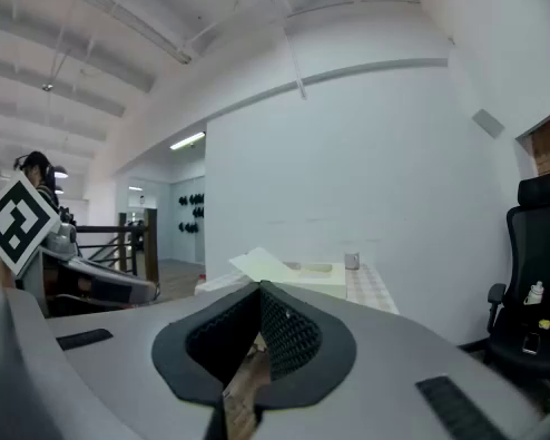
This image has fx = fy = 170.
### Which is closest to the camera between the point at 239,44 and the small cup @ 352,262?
the small cup @ 352,262

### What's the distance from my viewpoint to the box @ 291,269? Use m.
1.03 m

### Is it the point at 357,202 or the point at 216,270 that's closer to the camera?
the point at 357,202

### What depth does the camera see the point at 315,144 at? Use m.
1.10 m

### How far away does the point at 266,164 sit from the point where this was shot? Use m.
1.25 m

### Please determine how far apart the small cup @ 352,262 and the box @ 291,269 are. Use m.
0.36 m

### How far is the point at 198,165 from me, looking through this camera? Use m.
3.87 m

